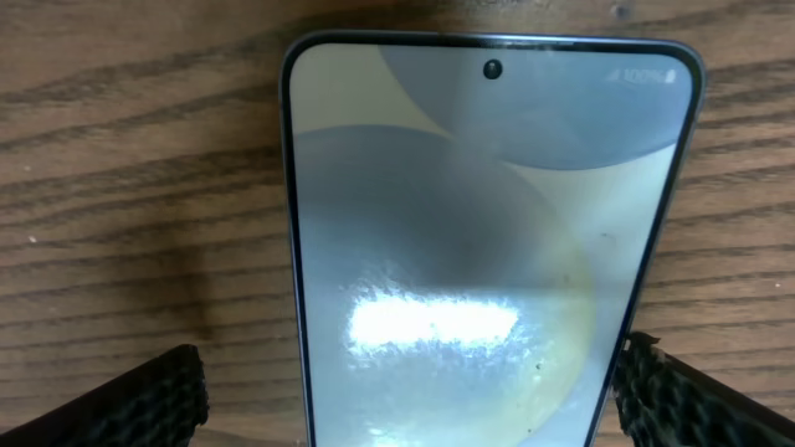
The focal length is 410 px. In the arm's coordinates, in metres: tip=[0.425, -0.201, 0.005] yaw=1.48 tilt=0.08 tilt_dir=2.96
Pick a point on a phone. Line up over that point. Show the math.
Phone: pixel (485, 148)
Going straight down, the gripper lands at: (394, 365)
Gap right in the image ≈ 0.017 m
Gap up in the image ≈ 0.053 m
Image right, in the arm's axes = (cos(yaw), sin(yaw)) = (cos(1.48), sin(1.48)) = (0.091, 0.996)
Image up, in the arm's axes = (-sin(yaw), cos(yaw)) = (-0.996, 0.091)
Move = gap right × image right + gap up × image up = 0.017 × (0.091, 0.996) + 0.053 × (-0.996, 0.091) = (-0.051, 0.022) m
New position = tip + move = (0.425, -0.201) + (-0.051, 0.022) = (0.374, -0.179) m
Length of the move = √((-0.051)² + 0.022²) = 0.056 m
Already lined up (within 0.02 m)? 0.056 ≥ 0.02, so no
